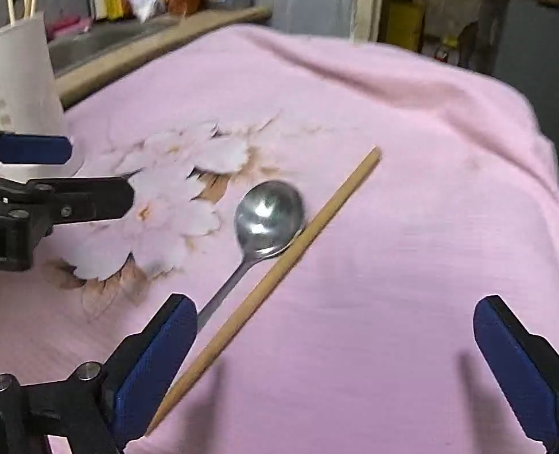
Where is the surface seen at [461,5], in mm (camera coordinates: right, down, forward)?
(949, -1195, 1438)

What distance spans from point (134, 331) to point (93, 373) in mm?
89

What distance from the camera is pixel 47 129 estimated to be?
0.225 meters

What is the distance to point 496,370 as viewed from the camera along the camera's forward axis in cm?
8.6

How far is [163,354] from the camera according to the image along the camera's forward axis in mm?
92

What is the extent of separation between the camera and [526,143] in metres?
0.229

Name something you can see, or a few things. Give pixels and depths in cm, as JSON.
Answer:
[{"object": "metal spoon", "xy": [270, 219], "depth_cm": 19.4}, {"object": "wooden chopstick", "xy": [278, 274], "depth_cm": 17.9}]

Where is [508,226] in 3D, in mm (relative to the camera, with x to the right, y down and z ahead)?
(143, 2, 189)

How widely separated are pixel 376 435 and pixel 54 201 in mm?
152

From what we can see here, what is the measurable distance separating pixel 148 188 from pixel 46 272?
0.302ft

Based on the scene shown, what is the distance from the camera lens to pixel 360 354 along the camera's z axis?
14.3cm

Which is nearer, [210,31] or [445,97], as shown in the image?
[445,97]

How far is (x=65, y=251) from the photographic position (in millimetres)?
189

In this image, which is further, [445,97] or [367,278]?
[445,97]

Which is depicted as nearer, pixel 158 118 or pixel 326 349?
pixel 326 349

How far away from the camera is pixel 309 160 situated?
0.255 meters

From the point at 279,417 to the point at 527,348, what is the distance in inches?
3.73

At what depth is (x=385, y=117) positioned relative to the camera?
11.77 inches
